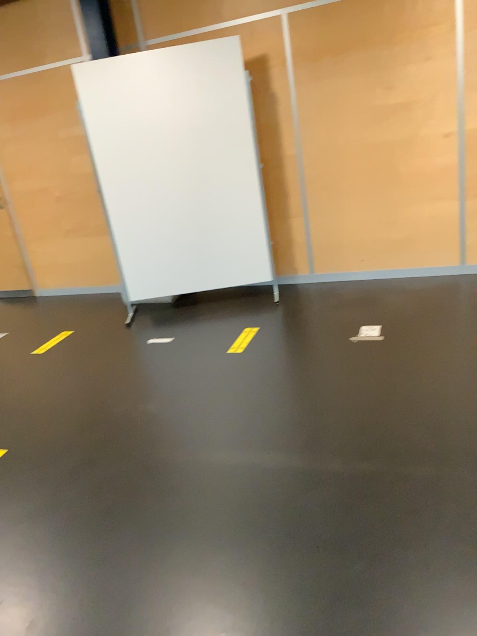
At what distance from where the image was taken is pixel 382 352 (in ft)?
10.1

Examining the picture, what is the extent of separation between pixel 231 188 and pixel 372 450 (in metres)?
2.45

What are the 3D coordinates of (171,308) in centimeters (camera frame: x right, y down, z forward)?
(-55, -2, 442)

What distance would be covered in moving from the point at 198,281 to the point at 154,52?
1718mm

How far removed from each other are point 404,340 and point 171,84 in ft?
7.93

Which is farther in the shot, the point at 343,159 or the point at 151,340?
the point at 343,159

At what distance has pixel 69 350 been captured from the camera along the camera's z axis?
3902 mm

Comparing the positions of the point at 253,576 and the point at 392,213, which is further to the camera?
the point at 392,213

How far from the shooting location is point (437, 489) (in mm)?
1966

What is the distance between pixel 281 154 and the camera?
4.23 m

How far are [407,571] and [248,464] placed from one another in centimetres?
82

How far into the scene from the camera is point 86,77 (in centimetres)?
381

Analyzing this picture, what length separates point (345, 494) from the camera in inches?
80.0

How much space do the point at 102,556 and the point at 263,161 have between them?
10.5 ft

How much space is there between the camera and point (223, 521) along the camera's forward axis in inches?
78.5

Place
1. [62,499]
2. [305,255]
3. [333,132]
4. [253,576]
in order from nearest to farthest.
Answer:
[253,576], [62,499], [333,132], [305,255]

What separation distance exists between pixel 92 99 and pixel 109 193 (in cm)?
68

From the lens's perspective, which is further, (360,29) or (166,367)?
(360,29)

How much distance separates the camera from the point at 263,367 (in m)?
3.15

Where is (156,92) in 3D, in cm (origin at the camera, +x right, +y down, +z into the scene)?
(-58, -158, 381)

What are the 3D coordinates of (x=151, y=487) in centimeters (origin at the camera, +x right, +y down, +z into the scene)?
(-37, 76, 226)

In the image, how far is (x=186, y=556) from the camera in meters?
1.86

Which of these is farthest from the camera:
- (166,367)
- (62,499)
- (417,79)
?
(417,79)
